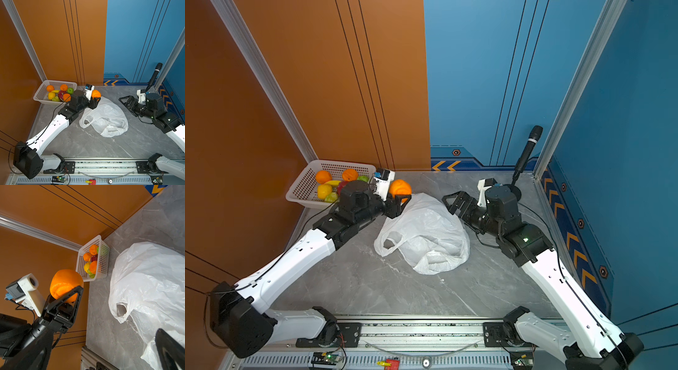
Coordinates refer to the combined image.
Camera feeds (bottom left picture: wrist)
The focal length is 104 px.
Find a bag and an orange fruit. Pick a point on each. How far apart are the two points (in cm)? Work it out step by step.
Bag: pixel (167, 289), depth ~ 23.3 cm
Orange fruit: pixel (64, 281), depth ~ 22.4 cm
Gap across the image ~ 22.7 cm
Depth gap = 23.3 - 22.4 = 0.9 cm
Straight-line distance = sqrt(gap across the image**2 + depth gap**2) = sqrt(22.7**2 + 0.9**2) = 22.7 cm
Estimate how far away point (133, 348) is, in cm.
42.5
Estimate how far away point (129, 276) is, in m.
0.299
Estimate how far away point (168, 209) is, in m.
0.410
